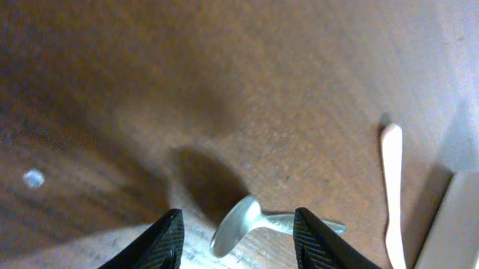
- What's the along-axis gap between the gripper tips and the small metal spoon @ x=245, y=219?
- 2.0 centimetres.
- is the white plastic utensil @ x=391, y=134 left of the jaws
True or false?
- False.
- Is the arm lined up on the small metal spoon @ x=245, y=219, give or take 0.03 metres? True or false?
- True.
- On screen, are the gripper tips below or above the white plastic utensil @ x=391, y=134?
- Below.
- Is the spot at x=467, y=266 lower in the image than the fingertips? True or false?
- True.
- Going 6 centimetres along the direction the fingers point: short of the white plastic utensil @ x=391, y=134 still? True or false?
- True.
